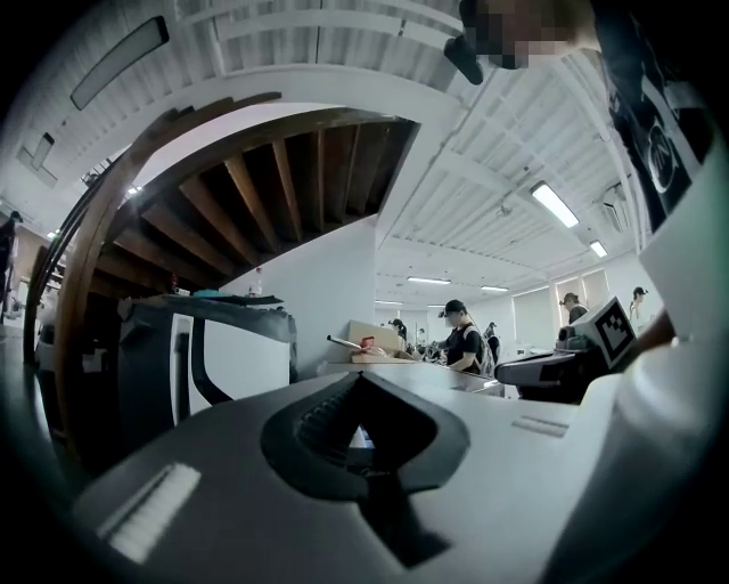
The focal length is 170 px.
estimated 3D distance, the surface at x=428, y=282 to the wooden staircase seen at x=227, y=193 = 16.1 ft
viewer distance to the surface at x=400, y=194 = 5.6 ft
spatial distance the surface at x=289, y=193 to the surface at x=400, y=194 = 3.7 ft
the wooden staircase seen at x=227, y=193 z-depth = 2.8 ft
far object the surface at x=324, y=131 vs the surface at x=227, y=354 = the surface at x=324, y=131
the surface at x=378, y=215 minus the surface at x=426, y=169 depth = 2.6 ft
